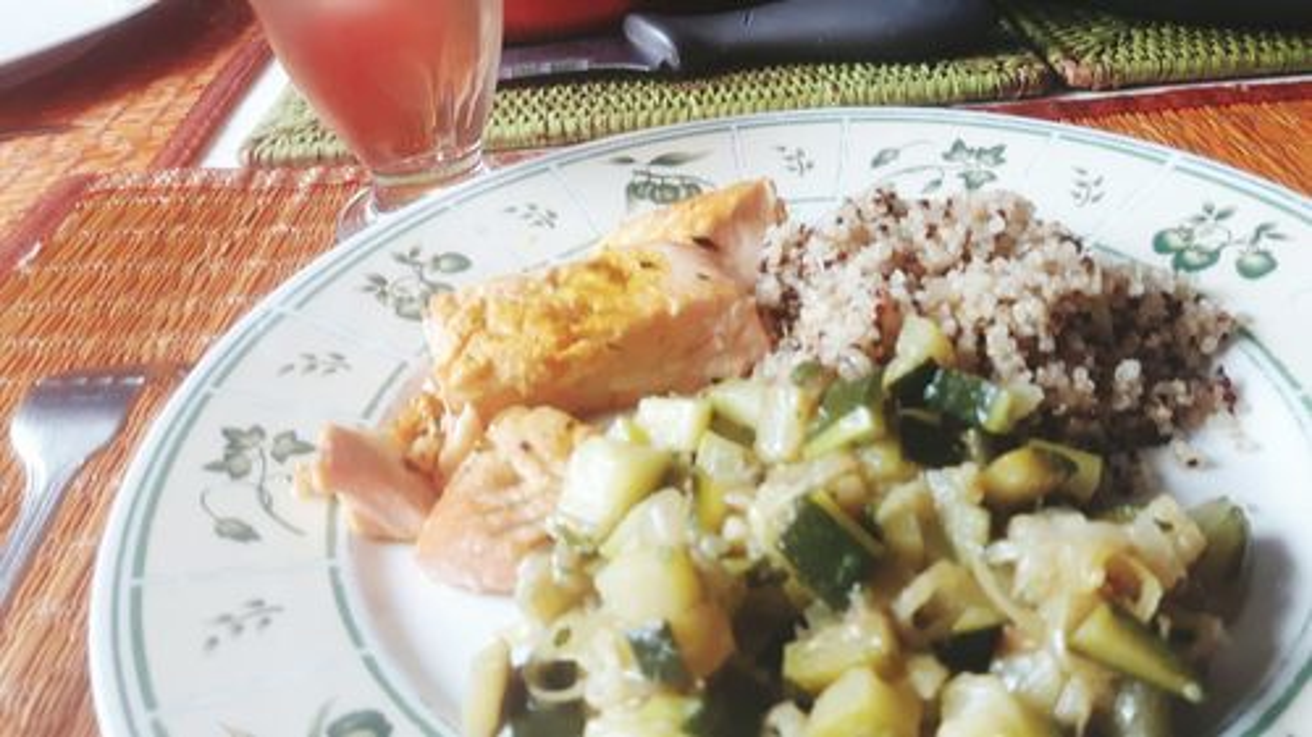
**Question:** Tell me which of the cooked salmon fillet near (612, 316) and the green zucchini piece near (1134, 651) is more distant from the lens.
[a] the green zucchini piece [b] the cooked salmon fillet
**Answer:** b

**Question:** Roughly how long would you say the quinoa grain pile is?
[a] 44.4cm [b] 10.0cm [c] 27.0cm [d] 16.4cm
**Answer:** b

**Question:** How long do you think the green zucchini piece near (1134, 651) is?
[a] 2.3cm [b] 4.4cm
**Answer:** a

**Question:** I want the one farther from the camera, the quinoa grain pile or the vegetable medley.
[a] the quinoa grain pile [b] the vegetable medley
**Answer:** a

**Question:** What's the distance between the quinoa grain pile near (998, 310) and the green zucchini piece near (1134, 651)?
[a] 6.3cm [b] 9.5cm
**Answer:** b

